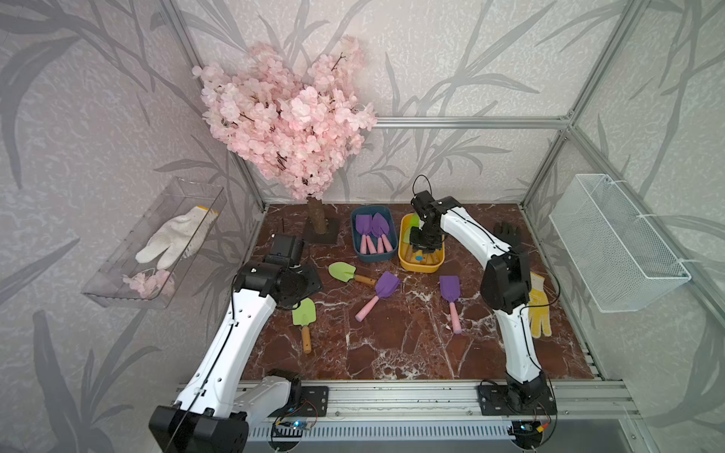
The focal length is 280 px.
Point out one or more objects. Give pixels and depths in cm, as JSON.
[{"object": "purple shovel pink handle", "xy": [363, 223], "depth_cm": 113.2}, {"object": "purple pointed shovel pink handle", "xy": [380, 225], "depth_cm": 113.5}, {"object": "purple square shovel", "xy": [372, 249], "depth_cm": 104.1}, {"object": "purple pointed shovel", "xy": [378, 223], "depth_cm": 113.5}, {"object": "white cotton glove", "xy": [182, 234], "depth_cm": 71.1}, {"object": "pink blossoms in box", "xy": [162, 283], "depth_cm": 56.9}]
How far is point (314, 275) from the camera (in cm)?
66.7
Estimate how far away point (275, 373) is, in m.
0.660
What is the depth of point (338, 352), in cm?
83.6
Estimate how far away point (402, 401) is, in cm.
76.6
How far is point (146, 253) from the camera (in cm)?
64.1
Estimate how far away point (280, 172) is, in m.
0.810
